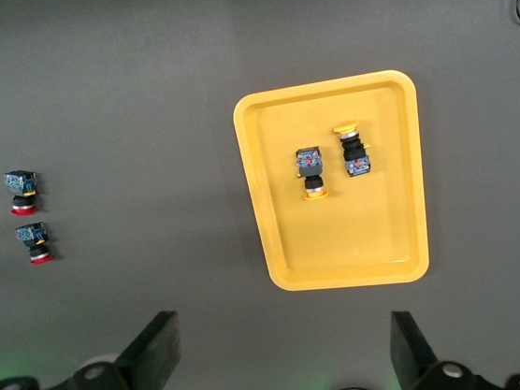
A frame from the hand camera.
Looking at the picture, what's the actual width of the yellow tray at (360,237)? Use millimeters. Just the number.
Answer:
266
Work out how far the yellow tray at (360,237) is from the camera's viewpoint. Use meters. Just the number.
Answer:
0.609
